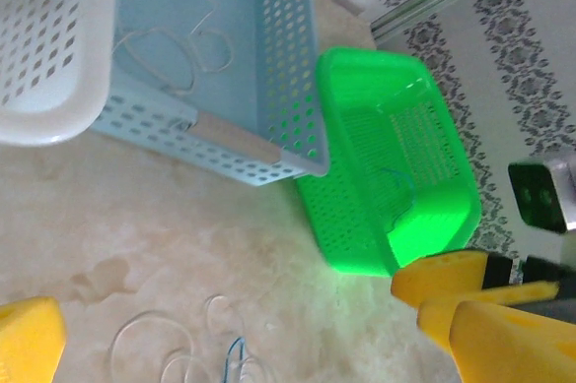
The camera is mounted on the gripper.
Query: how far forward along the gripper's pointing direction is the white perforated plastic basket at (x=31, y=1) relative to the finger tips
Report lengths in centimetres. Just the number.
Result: 17.7
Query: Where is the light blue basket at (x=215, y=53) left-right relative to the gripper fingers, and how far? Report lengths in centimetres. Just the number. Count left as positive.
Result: 4.4
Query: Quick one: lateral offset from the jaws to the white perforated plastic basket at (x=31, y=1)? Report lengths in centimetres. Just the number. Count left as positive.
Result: 13.3
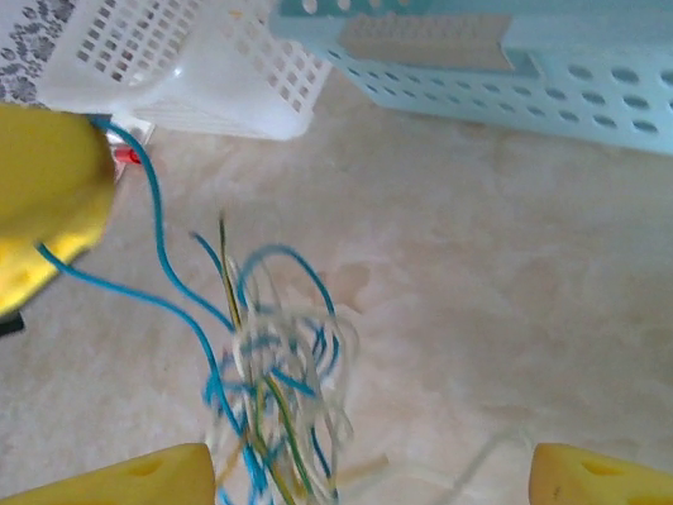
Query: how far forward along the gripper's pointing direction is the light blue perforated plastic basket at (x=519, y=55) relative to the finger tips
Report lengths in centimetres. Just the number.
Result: 9.9
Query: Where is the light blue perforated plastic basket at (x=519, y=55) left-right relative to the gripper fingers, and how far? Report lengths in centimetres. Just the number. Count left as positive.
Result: -4.6
